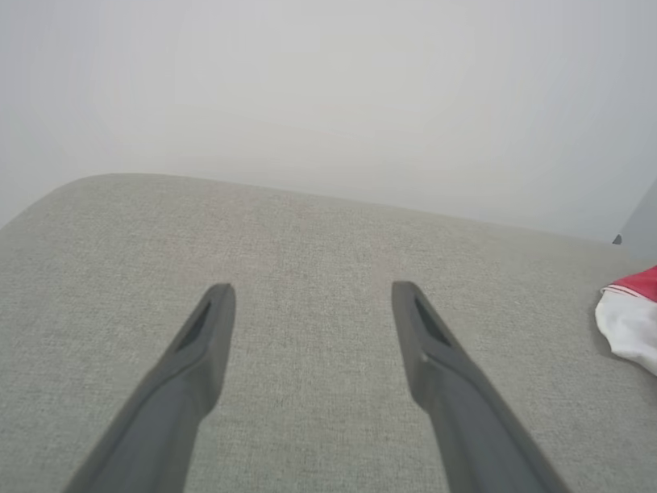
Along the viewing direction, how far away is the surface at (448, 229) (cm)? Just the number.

42.9

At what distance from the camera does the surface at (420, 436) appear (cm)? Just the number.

23.2

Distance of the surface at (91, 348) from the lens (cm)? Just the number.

25.1

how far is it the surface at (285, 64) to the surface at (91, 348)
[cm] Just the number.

46.0

